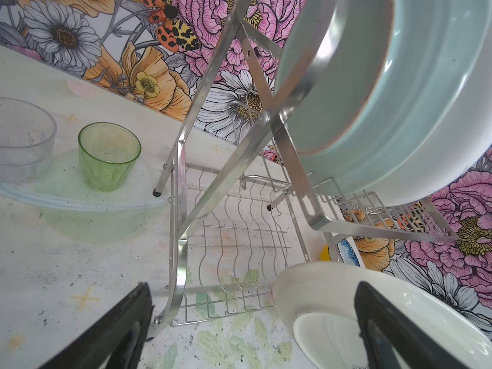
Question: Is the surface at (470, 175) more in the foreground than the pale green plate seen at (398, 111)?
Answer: No

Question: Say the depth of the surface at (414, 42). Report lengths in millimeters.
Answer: 105 millimeters

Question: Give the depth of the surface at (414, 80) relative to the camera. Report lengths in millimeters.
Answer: 107 millimeters

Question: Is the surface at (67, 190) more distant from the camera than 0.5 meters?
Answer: No

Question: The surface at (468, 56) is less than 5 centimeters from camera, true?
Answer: No

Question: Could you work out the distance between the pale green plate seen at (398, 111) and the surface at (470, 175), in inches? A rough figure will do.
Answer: 30 inches

